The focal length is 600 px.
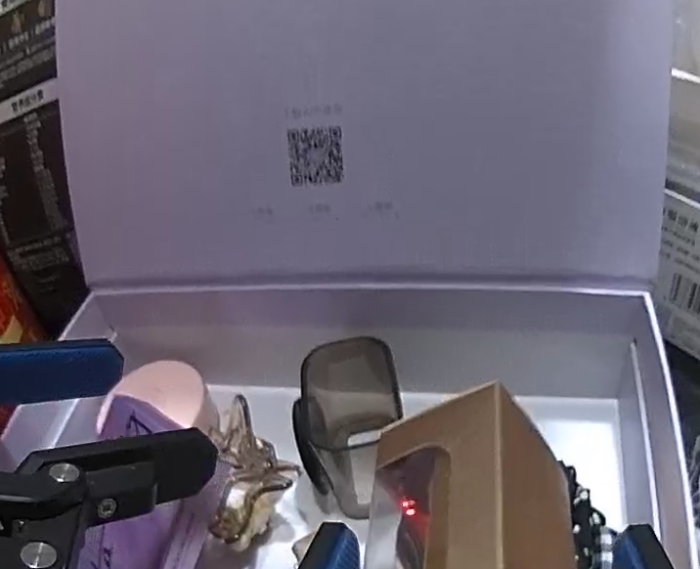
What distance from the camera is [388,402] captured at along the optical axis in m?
0.179

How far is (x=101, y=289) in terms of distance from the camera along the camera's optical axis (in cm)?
24.1

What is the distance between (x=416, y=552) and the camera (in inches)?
4.56

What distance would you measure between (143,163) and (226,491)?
0.396 feet

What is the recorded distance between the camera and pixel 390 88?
18.1 centimetres

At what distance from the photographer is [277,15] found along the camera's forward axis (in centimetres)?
18.3

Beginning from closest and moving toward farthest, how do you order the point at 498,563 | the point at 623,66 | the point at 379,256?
the point at 498,563, the point at 623,66, the point at 379,256

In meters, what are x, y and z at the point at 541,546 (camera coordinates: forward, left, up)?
(0.116, -0.040, -0.056)

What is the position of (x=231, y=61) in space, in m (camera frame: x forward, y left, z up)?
(0.192, 0.043, 0.075)

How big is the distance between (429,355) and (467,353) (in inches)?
0.56

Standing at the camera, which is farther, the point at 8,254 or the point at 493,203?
the point at 8,254

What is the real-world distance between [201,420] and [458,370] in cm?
10.0

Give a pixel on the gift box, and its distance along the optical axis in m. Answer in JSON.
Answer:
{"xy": [361, 317], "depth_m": 0.214}

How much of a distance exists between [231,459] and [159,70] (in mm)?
137

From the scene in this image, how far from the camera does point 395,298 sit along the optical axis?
0.671 feet

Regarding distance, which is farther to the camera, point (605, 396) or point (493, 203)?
point (605, 396)

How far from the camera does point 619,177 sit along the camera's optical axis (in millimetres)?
169

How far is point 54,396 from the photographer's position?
0.572 ft
